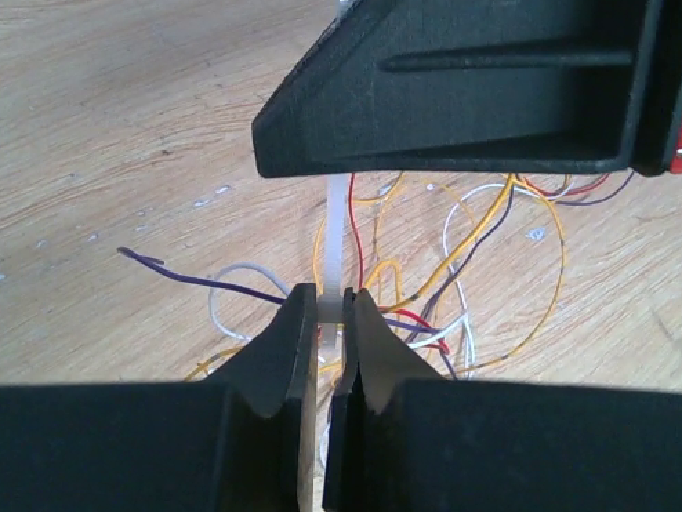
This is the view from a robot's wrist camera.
Query: Point x=283, y=200 is how far from the camera? Give it in centimetres.
Result: 34.0 cm
Query: depth of point x=115, y=40
Give it in centimetres.
Result: 33.7 cm
Query: How far does the camera sit from point x=86, y=369? Give it in centimetres.
Result: 28.4 cm
Query: Any idea how far point x=86, y=369 is from point x=115, y=40? Give it in centimetres.
Result: 20.5 cm
Query: For this image, determine the depth of point x=37, y=6. Give it in centimetres.
Result: 32.8 cm
Query: Is distance camera to point x=478, y=8 smaller than 4.2 cm? Return a boolean.
Result: false
Query: Does point x=152, y=149 appear deeper in the image than point x=579, y=25? Return a boolean.
Result: true
Query: Distance from point x=579, y=25 to point x=283, y=200? Give it in centimetres.
Result: 24.9 cm
